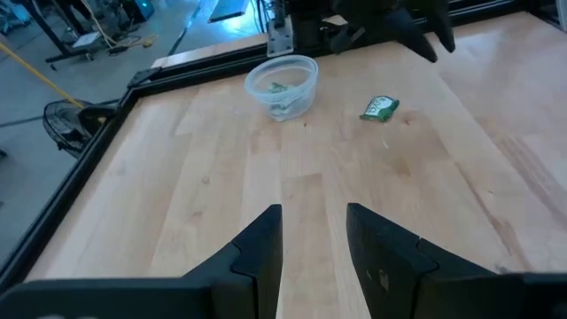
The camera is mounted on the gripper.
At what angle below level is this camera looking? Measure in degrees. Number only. 44
